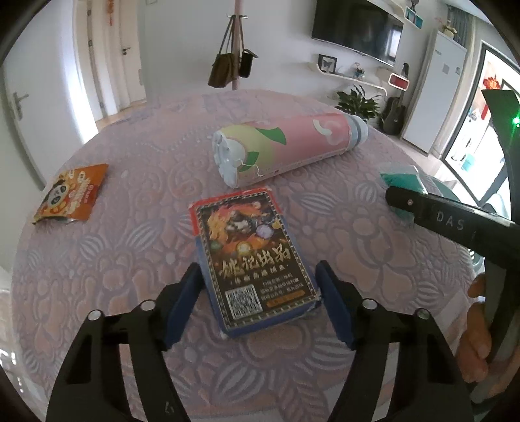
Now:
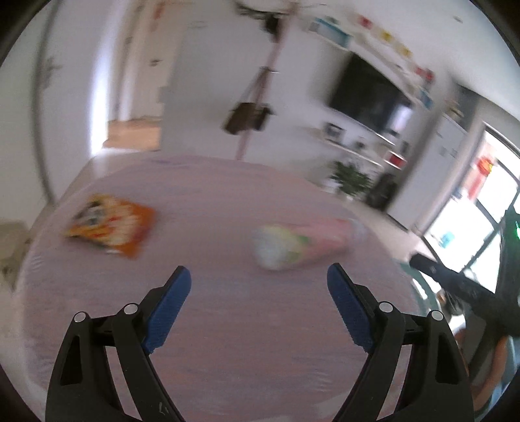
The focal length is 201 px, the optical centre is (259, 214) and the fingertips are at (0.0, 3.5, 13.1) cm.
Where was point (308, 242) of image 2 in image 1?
[278, 138]
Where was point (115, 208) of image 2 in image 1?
[74, 179]
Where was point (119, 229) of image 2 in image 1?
[74, 197]
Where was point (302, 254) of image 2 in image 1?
[274, 156]
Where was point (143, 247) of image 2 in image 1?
[95, 205]
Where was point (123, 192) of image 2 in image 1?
[84, 161]
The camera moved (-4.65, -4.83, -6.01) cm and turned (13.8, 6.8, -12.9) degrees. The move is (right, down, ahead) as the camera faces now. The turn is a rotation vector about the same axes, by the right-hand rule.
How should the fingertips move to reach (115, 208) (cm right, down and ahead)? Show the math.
Match in image 1: (74, 179)
Lens distortion: too large to triangulate
Depth: about 20.0 cm
Right of the camera: about -17.7 cm
Down from the camera: about -0.7 cm
From the fingertips = (right, down, depth) - fingertips = (-17.7, -0.7, 20.0) - (0.0, 3.5, 13.1) = (-17.7, -4.2, 6.9) cm
Would the fingertips close on that exact spot? no
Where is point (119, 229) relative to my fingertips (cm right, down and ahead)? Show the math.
Match in image 1: (74, 197)
Lens distortion: too large to triangulate
Depth: about 18.3 cm
Right of the camera: about -15.7 cm
Down from the camera: about 1.7 cm
From the fingertips = (right, down, depth) - fingertips = (-15.7, 1.7, 18.3) - (0.0, 3.5, 13.1) = (-15.7, -1.8, 5.2) cm
Would the fingertips close on that exact spot? no
